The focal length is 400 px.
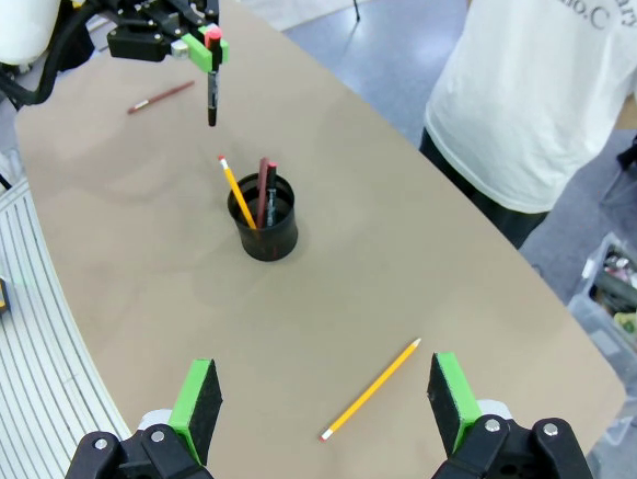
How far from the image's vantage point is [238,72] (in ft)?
2.373

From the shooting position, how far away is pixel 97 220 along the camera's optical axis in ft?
1.905

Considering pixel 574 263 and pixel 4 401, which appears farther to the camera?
pixel 574 263

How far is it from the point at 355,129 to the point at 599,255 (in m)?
1.370

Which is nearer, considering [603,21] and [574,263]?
[603,21]

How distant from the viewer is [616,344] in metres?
1.277

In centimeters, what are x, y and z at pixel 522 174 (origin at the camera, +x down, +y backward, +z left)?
(-12.0, -65.3, -37.1)

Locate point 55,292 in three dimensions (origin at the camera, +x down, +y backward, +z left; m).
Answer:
(0.099, -0.662, 0.522)

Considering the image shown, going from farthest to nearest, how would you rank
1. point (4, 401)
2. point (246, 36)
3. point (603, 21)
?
point (246, 36) > point (4, 401) > point (603, 21)

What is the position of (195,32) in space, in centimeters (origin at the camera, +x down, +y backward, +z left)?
(-19.6, -32.9, 11.6)

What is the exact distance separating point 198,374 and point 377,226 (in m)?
0.475

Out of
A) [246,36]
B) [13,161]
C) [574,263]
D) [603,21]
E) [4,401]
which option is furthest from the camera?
[13,161]

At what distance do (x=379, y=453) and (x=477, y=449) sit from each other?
1.373 ft

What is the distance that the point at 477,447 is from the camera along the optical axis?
8.3 centimetres

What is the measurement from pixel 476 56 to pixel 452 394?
2.089 ft

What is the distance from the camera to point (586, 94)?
1.526ft

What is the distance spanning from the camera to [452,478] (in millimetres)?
75

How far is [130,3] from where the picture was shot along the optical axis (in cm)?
32.0

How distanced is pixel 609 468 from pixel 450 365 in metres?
1.872

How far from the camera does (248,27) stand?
793 mm

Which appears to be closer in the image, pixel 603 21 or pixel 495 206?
pixel 603 21

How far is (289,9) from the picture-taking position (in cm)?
239.4

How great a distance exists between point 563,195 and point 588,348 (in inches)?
60.33
